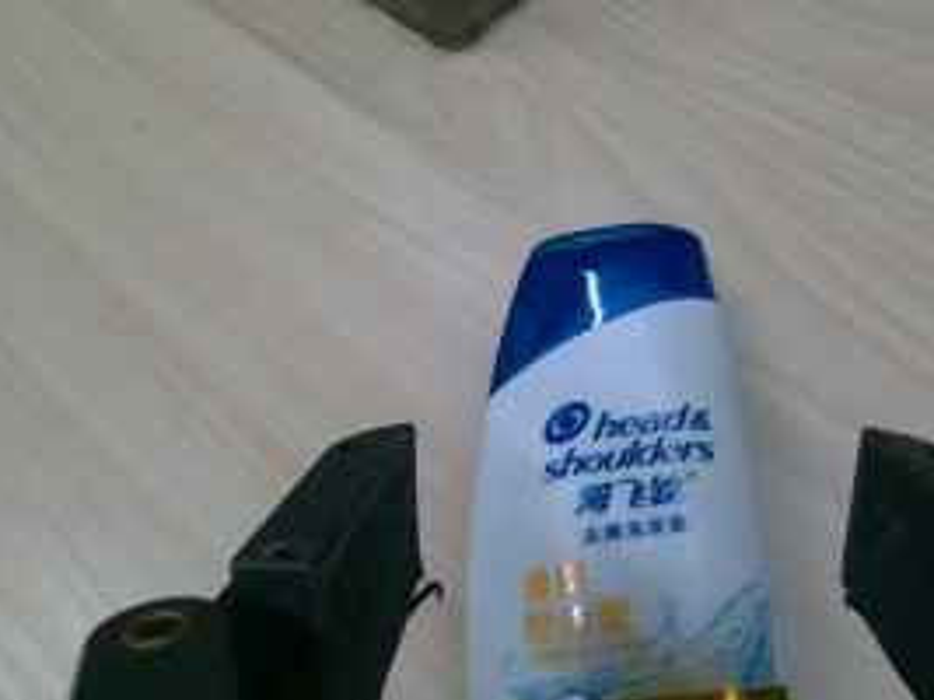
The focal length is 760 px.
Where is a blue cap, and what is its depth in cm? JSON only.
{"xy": [603, 271], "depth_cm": 15.7}
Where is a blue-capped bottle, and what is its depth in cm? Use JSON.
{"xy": [627, 684], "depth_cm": 12.5}
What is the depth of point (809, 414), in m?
0.183
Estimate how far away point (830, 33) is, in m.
0.233
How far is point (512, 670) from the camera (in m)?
0.133
